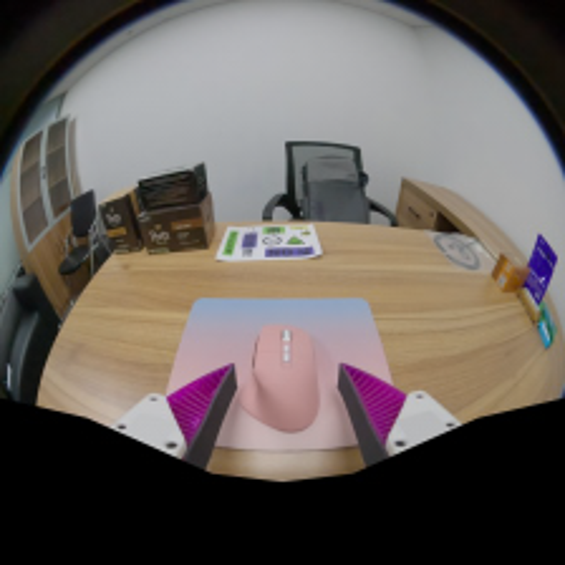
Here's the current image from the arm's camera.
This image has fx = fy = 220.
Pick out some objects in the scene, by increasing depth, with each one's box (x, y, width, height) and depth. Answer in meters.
- pink computer mouse: [240, 325, 80, 106], 0.183 m
- pink and blue mousepad: [166, 298, 225, 153], 0.274 m
- brown cardboard box: [98, 189, 46, 63], 0.375 m
- brown cardboard box: [139, 192, 75, 63], 0.400 m
- printed paper sheet: [217, 224, 106, 38], 0.449 m
- wooden cabinet: [396, 179, 76, 56], 0.985 m
- black chair: [262, 141, 137, 86], 1.044 m

